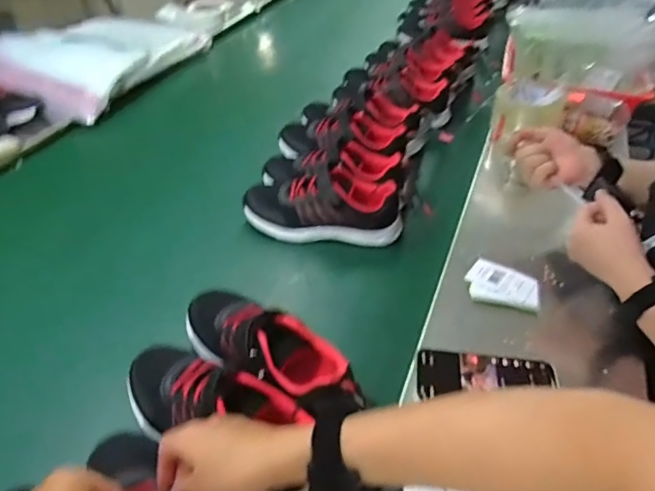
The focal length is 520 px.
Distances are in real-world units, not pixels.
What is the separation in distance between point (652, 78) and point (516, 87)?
11.11 inches

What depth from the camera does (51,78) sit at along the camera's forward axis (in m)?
1.036

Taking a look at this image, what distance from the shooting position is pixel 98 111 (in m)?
1.058

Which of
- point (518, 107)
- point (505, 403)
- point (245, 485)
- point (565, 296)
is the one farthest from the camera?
point (518, 107)

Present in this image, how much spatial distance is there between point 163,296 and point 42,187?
311 mm

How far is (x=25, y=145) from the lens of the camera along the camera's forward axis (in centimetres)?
94.9

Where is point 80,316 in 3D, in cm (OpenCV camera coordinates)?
(-36.6, 10.5, 77.4)

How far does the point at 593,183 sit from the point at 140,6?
64.74 inches

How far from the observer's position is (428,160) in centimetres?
101.3

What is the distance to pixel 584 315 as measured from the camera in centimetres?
70.6

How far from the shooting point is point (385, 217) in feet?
2.434

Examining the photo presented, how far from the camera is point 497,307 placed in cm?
64.3

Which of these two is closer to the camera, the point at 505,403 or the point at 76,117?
the point at 505,403

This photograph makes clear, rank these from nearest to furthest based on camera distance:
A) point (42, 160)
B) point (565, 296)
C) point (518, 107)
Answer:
1. point (565, 296)
2. point (518, 107)
3. point (42, 160)

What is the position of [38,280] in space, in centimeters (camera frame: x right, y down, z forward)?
(-43.7, 5.3, 78.7)

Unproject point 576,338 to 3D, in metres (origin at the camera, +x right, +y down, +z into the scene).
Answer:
(0.327, 0.122, 0.682)

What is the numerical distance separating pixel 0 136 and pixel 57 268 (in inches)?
12.28

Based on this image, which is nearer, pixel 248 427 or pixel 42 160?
pixel 248 427

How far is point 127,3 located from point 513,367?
181.8 centimetres

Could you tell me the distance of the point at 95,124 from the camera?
1.052 meters

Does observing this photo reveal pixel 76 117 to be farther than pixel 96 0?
No

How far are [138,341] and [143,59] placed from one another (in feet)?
2.138

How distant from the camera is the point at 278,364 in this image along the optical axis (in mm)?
550
